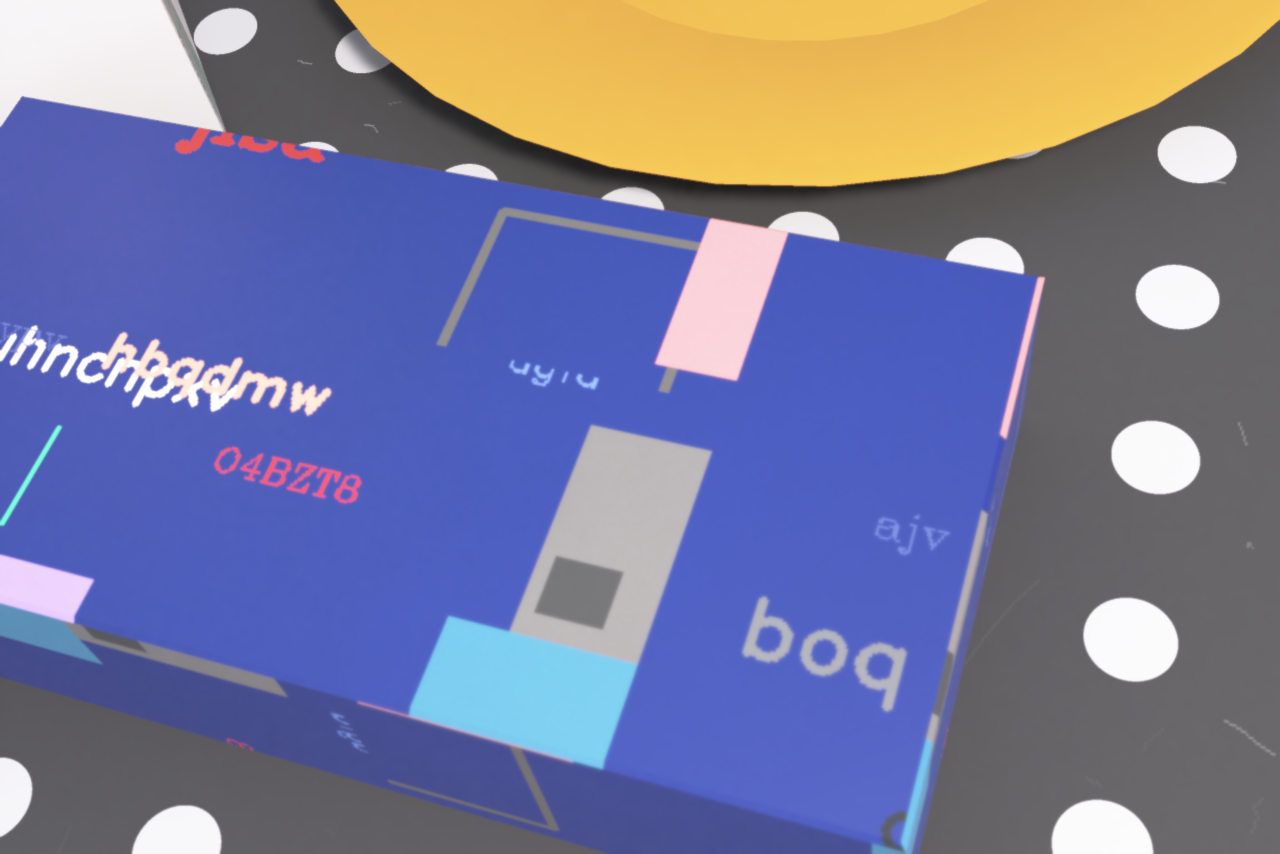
- Assess if pixel (x=998, y=260) is at a larger distance from the camera than pixel (x=612, y=767).
- yes
- I'd like the distance from the camera to pixel (x=91, y=278). Use cm.
- 25.1 centimeters
- Pixel (x=777, y=637) or pixel (x=390, y=224), which one's closer?
- pixel (x=777, y=637)
